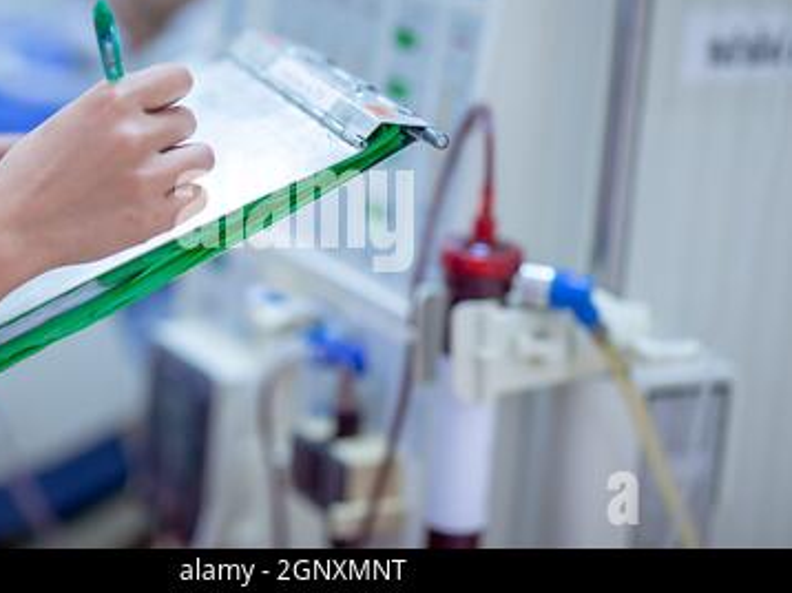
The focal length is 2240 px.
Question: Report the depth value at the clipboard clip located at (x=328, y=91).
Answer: 47.3 in

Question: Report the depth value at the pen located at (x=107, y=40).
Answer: 43.6 in

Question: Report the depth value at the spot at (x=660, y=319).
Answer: 58.5 in

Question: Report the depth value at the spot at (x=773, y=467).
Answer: 60.3 in

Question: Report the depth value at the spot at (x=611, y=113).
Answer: 54.4 in

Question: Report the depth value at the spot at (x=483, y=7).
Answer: 54.7 in

